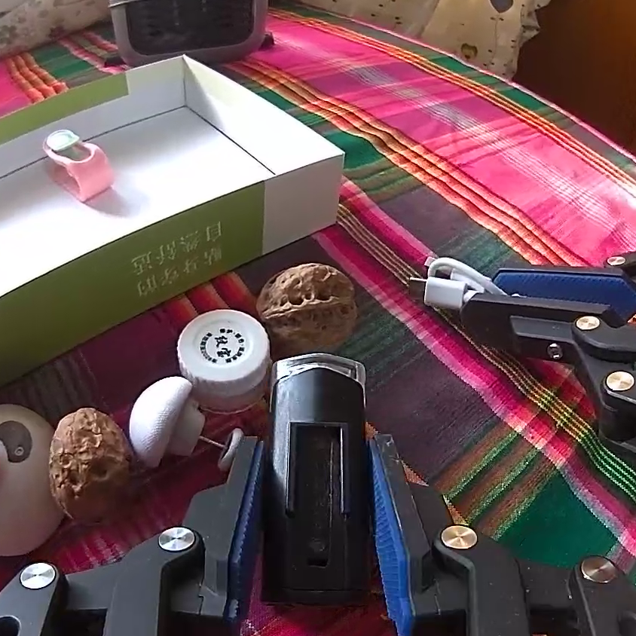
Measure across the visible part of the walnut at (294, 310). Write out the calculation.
Actual size ≈ 2.9 cm
Edge pixels: (259, 316), (354, 302)
Size in pixels = sqrt((354 - 259)^2 + (316 - 302)^2) = 96 px
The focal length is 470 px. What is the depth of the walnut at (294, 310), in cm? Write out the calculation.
Depth = focal length * actual size / size in pixels = 470 * 2.9 / 96 = 14.2 cm
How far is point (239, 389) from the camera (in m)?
0.13
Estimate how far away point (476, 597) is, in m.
0.06
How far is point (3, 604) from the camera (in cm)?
5.4
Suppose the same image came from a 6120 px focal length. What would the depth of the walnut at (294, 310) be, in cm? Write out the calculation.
Depth = focal length * actual size / size in pixels = 6120 * 2.9 / 96 = 184.9 cm
